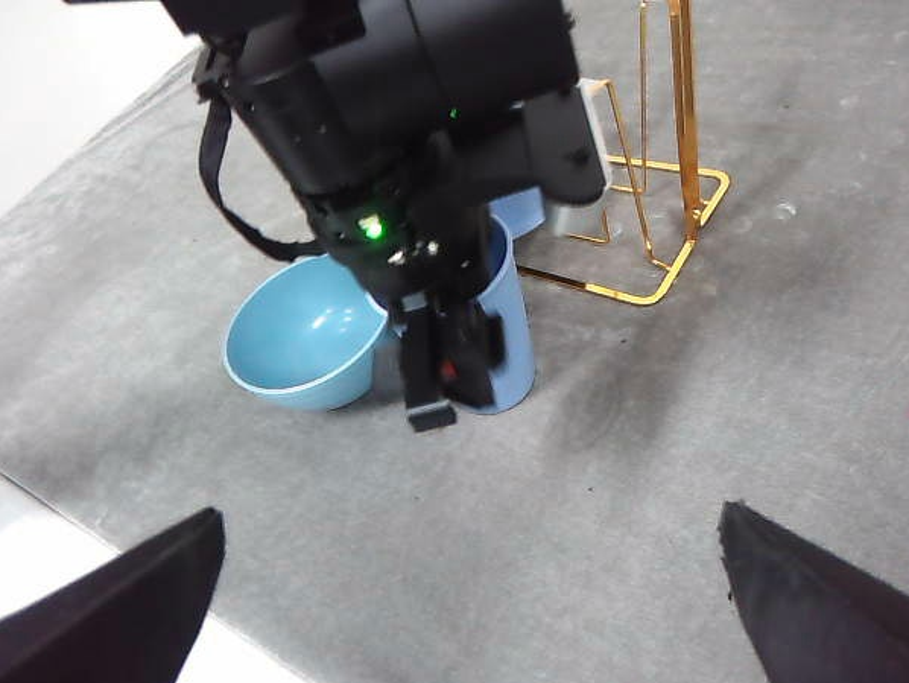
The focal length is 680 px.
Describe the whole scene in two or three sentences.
A black robot arm with a green light reaches down over a grey surface, in front of a blue cup. A light blue bowl sits to the left of the cup, and a gold wire rack stands behind to the right with a white object beside it. Two dark jaws show at the lower corners of the photo.
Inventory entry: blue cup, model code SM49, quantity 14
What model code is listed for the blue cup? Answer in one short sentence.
The model code listed is SM49.
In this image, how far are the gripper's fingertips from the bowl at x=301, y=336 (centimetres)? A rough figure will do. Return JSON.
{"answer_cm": 39}
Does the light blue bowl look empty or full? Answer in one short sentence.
The light blue bowl looks empty.
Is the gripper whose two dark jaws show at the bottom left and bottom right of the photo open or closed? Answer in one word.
Open
